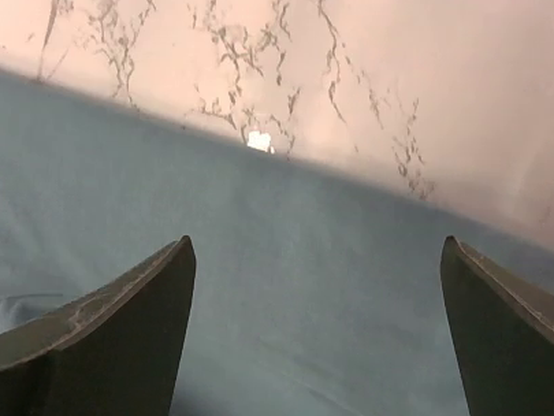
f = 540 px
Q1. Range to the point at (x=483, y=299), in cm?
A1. ~11.0cm

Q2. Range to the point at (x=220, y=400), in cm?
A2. ~23.4cm

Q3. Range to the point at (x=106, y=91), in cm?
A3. ~23.2cm

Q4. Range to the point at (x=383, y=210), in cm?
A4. ~19.9cm

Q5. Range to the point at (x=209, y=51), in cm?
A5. ~21.4cm

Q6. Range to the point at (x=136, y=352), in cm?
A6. ~10.7cm

